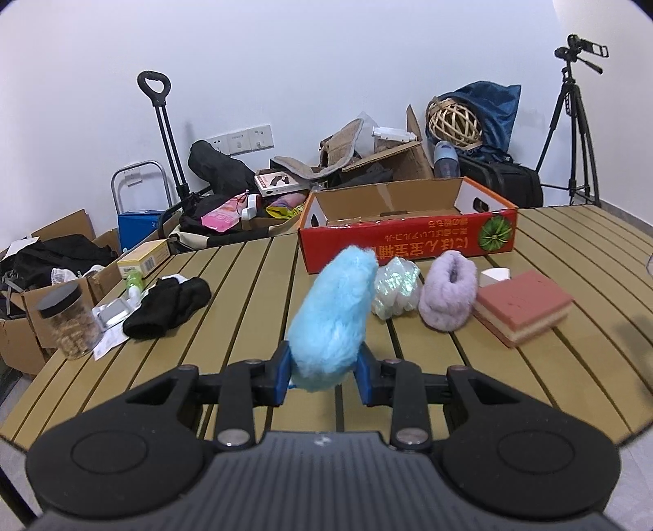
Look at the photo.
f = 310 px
Checking: how far is the yellow box at (143, 257) from my camera right now (inches)? Format: JSON
Answer:
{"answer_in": 21.8}
Compare the small green bottle at (134, 280) with point (385, 83): which one is closer to the camera? Format: JSON
Answer:
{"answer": "small green bottle at (134, 280)"}
Pick the farther one: the hand trolley at (163, 135) or the open red cardboard box at (408, 239). Format: JSON
Answer:
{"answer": "hand trolley"}
In three-dimensional space, how far apart are the slatted table at (229, 286) and the shiny plastic wrapper at (396, 288) (inches)? Format: JSON
Answer:
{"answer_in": 10.8}
For the log: distance between the hand trolley at (163, 135) and the yellow box at (143, 257) (inches)? Format: JSON
Answer:
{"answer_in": 19.1}
What distance separates the black cloth at (167, 306) from the camera (inches)? Format: JSON
Answer:
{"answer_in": 14.5}
What's the camera depth reading for the pink sponge block at (525, 304) (inches)? Format: JSON
Answer:
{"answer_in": 10.0}
